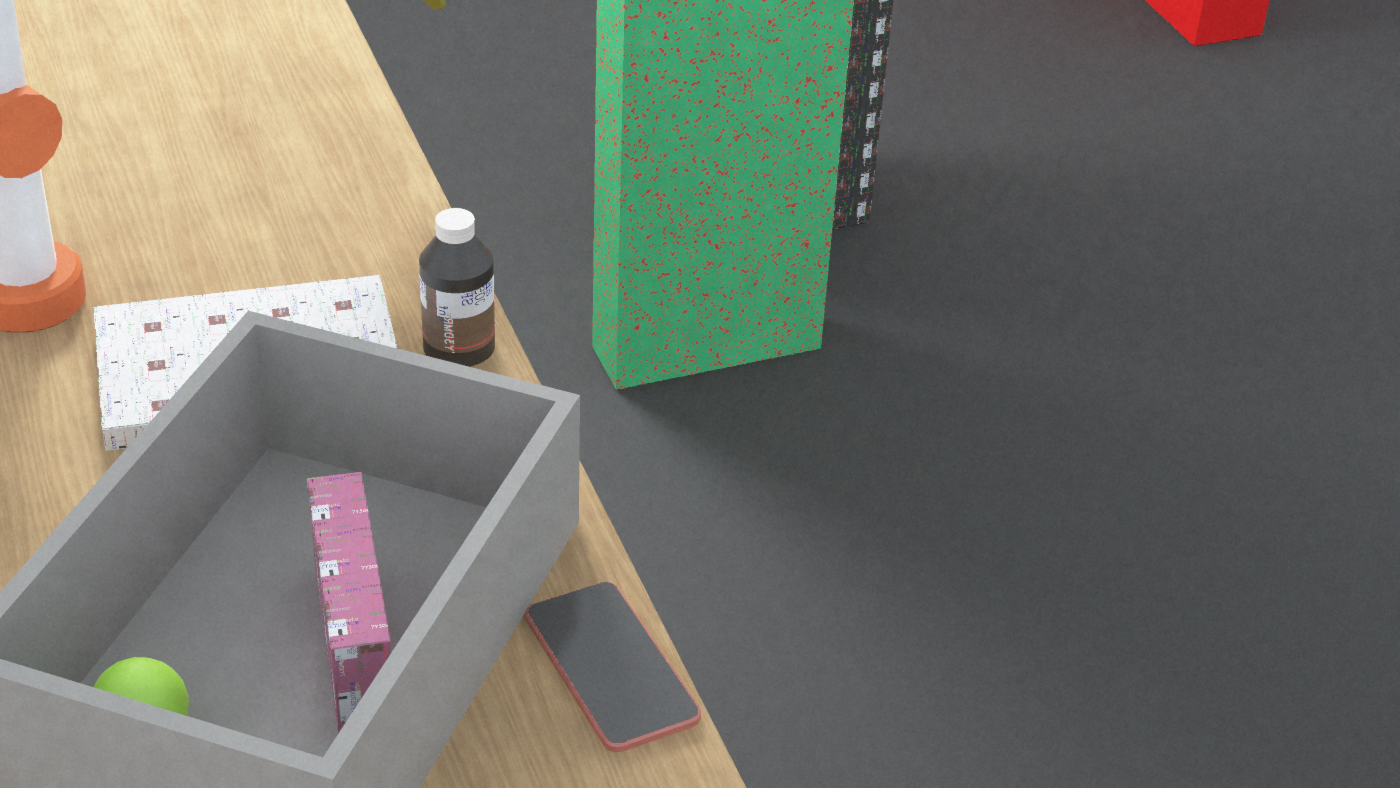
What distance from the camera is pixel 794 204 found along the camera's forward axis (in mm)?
2844

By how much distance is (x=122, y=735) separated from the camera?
4.275ft

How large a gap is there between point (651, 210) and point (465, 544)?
1.391m

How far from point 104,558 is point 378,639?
0.688 feet

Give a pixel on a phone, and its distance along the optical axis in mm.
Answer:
[612, 666], 1492 mm

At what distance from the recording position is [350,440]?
162.8cm

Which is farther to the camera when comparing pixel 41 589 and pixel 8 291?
pixel 8 291

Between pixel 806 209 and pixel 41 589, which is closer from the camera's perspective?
pixel 41 589

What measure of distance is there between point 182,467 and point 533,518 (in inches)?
9.87

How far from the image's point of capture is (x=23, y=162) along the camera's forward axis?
1.681 m

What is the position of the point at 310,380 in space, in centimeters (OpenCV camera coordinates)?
(-28.4, -1.0, 160.5)

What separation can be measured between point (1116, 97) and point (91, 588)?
8.087 feet

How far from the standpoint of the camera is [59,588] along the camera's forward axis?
141.0cm

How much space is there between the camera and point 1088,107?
11.656 feet

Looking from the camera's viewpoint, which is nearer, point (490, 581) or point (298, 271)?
point (490, 581)

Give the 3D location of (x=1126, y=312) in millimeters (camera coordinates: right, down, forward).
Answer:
(604, -115, 3117)

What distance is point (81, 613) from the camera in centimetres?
144.6

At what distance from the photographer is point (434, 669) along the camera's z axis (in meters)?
1.383
